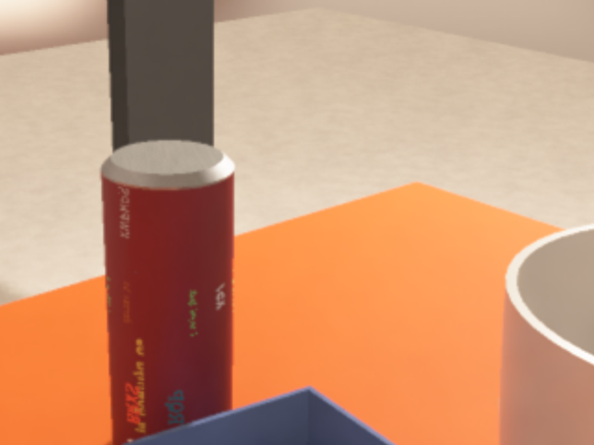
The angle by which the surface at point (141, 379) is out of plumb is 0°.
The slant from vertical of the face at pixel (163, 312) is 0°.
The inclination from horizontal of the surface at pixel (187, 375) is 90°.
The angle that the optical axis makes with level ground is 20°.
